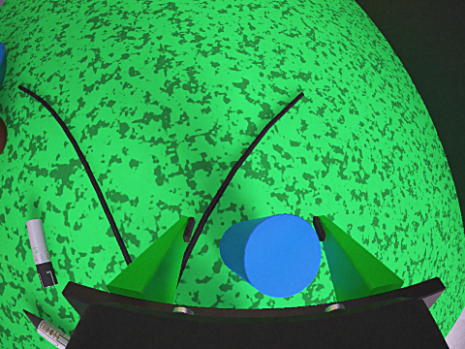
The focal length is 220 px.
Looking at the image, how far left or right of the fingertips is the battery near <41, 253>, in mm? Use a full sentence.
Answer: Taken left-right from the claw, the battery near <41, 253> is located 150 millimeters to the left.
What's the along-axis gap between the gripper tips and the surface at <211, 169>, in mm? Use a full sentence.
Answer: Along where the gripper points, the separation between its tips and the surface at <211, 169> is 72 millimeters.
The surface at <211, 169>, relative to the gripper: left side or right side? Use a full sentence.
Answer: Measured against the claw, the surface at <211, 169> lies left.
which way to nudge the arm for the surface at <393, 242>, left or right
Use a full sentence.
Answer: To bring the tool in line with the surface at <393, 242>, nudge it right.
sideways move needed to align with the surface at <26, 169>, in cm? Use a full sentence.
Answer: With respect to the gripper tips, the lateral displacement of the surface at <26, 169> is 18.9 centimeters to the left.
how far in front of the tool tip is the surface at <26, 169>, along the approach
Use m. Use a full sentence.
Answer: Measured along the approach axis, the fingertips are short of the surface at <26, 169> by 0.030 meters.
